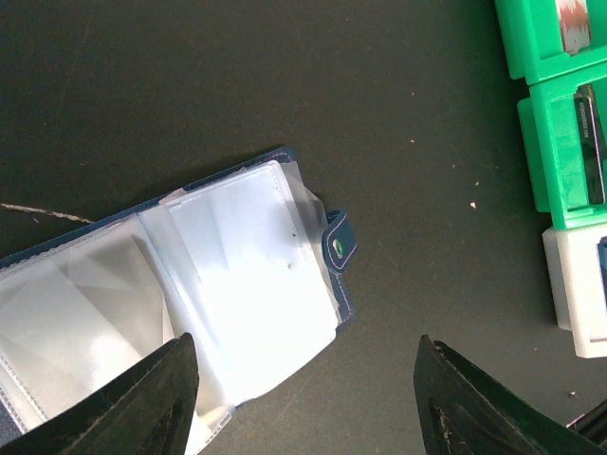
**Question:** Which one is more in the foreground, point column 363, row 431 or the holder located at column 247, row 284? Reply in plain English.
**Answer:** The nearer one is the holder located at column 247, row 284.

**Question:** how about point column 329, row 33, is it farther than 10 cm from the camera
Reply YES or NO.
**Answer:** YES

**Question:** How far apart, point to point, are point column 538, row 118 and the holder located at column 247, row 284? Reply in plain English.
**Answer:** Close to 26.5 cm.

**Question:** what depth is point column 226, row 80 at
Reply in plain English.
**Answer:** About 17.4 cm.

**Question:** Can you see whether point column 43, row 339 or point column 561, row 80 is farther from the camera? Reply in plain English.
**Answer:** Point column 561, row 80 is further.

**Question:** How far is point column 43, row 339 away from point column 363, row 431? Reply in plain English.
**Answer:** Somewhere around 17.5 cm.

**Question:** Determine whether point column 478, row 25 is positioned at a distance of less than 10 cm from the camera. Reply YES or NO.
**Answer:** NO

